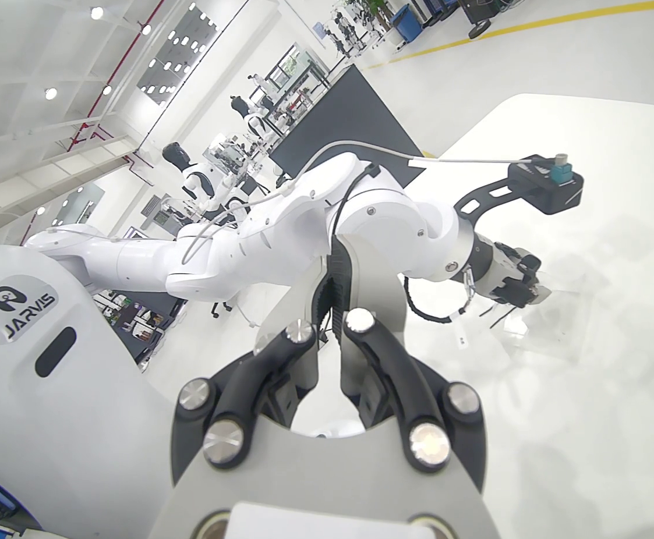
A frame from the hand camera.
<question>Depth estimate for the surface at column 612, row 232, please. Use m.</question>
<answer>0.35 m.</answer>
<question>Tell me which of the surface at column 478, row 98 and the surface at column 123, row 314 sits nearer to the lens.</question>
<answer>The surface at column 478, row 98.</answer>
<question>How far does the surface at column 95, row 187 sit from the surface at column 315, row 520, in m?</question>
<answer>7.15 m.</answer>
